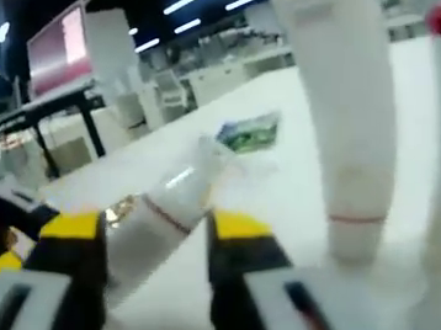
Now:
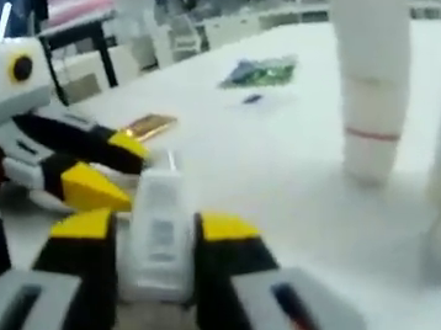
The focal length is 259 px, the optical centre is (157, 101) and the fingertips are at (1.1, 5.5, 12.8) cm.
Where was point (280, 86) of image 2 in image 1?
[265, 151]
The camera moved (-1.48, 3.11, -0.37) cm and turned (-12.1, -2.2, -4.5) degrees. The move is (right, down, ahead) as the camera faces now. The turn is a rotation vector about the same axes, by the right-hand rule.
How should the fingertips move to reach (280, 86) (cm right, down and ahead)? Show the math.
In image 1: (265, 151)
Lens distortion: too large to triangulate
Depth by eye ≈ 32.8 cm
Right of the camera ≈ 16.9 cm
Down from the camera ≈ -2.0 cm
From the fingertips = (right, down, depth) - fingertips = (16.9, -2.0, 32.8) - (1.1, 5.5, 12.8) = (15.8, -7.5, 20.0) cm
Between the fingers? no
